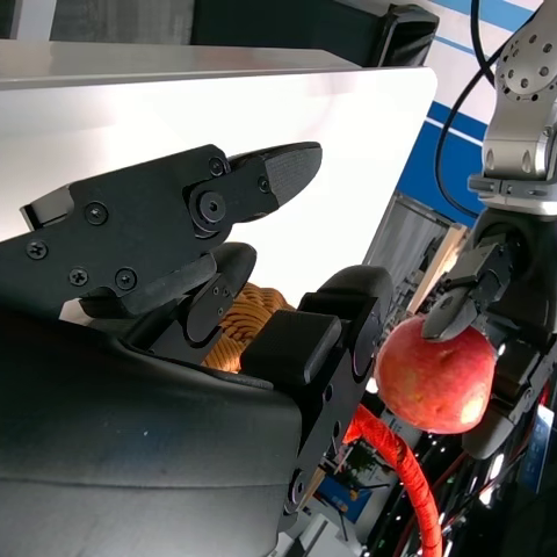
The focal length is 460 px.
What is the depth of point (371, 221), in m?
0.729
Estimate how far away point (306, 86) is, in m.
0.312
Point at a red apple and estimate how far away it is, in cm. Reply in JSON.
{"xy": [434, 383], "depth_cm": 28.5}
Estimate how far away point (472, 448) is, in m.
0.328
